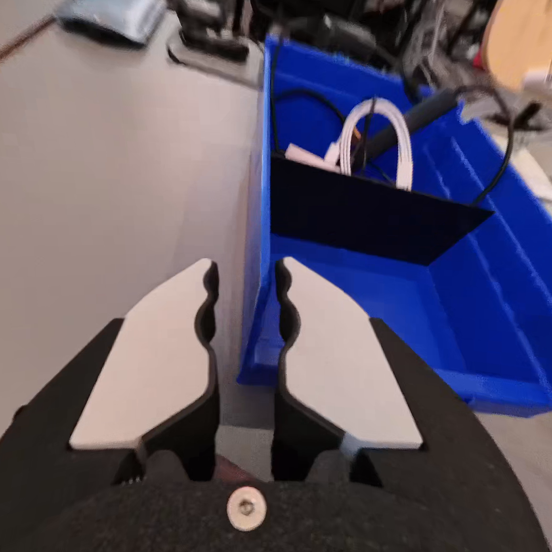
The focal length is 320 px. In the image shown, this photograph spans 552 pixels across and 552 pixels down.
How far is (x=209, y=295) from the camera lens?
101 mm

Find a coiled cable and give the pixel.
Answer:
(394, 137)

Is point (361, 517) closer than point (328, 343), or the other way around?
point (361, 517)

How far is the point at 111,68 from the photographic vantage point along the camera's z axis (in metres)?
0.38

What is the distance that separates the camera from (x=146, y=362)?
0.249 feet

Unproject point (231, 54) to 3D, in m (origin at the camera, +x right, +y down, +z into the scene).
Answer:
(-0.071, -0.331, 0.489)

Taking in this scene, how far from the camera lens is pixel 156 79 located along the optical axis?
0.40 metres

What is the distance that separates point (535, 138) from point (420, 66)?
21.9 centimetres

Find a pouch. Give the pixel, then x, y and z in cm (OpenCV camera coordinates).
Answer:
[114,9], at (-22.6, -36.4, 43.7)

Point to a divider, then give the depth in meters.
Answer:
(365,219), 0.280 meters

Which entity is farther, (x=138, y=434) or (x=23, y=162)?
(x=23, y=162)

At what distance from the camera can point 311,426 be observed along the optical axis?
0.07 meters

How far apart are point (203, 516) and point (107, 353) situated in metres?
0.05

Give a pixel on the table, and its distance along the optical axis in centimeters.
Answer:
(56, 194), 24.8 centimeters

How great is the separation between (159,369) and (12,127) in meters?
0.33

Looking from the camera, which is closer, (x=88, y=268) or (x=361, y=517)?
(x=361, y=517)

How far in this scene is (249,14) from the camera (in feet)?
7.50

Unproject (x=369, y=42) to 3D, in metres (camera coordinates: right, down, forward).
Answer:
(0.121, -0.311, 0.454)

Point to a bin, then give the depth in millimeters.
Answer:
(513, 318), 246 millimeters

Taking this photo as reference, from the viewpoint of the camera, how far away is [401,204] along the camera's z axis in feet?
0.87

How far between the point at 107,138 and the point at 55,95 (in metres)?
0.08

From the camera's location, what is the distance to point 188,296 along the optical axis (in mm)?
100
